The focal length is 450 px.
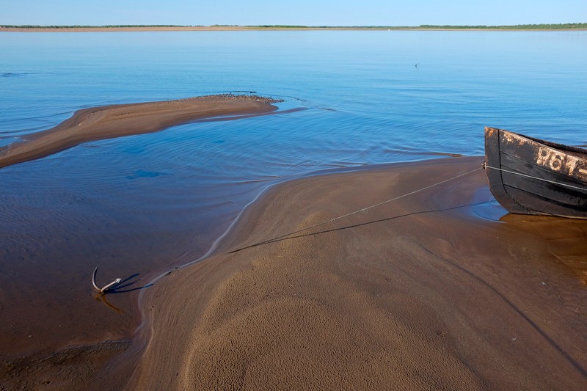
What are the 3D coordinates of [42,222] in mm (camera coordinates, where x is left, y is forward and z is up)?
(4276, 7703, -462)

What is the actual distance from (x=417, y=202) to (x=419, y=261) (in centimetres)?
249

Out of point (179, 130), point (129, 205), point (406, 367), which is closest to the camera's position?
point (406, 367)

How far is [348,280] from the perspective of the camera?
18.5 ft

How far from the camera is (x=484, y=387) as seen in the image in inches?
156

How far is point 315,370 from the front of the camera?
4121 millimetres

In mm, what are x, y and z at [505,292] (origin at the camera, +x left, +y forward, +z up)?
(-2565, 5484, -1173)

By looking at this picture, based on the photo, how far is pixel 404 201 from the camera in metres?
8.51

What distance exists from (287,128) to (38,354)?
12.4m

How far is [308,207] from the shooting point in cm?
814

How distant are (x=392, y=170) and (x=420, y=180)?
1006mm

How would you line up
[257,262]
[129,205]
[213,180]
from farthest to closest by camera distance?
[213,180] > [129,205] > [257,262]

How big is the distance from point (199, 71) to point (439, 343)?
32.4 m

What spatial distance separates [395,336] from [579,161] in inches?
170

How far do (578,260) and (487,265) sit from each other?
1.37 metres

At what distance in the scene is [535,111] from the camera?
19109 millimetres

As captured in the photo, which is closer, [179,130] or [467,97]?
[179,130]

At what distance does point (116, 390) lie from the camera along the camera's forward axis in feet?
13.4

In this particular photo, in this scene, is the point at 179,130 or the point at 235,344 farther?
the point at 179,130

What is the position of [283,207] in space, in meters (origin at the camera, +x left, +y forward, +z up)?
(0.18, 8.30, -0.23)

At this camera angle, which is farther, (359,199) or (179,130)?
(179,130)

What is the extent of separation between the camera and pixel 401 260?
619 centimetres

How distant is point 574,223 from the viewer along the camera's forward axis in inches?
296
